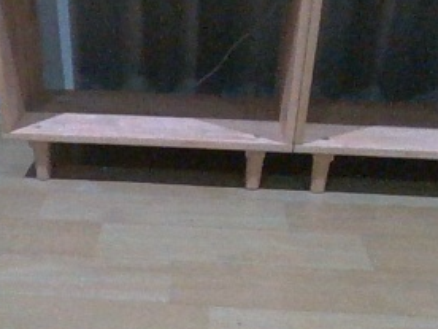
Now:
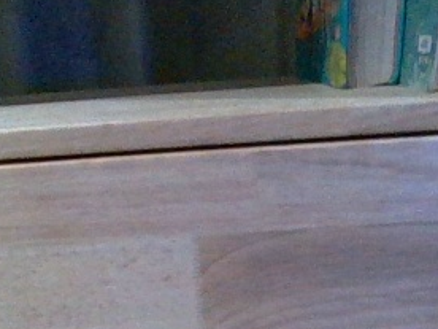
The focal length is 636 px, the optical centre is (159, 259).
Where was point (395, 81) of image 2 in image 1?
out of view
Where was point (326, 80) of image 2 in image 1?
out of view
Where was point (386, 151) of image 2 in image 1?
out of view
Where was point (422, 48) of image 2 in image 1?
out of view
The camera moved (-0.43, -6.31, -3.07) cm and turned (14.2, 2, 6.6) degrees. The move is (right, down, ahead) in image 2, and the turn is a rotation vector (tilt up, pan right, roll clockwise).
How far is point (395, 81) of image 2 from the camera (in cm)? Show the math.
Match in image 1: out of view, so can't triangulate
Depth ~ 45.2 cm
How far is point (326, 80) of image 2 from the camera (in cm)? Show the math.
Match in image 1: out of view, so can't triangulate
Depth ~ 49.5 cm
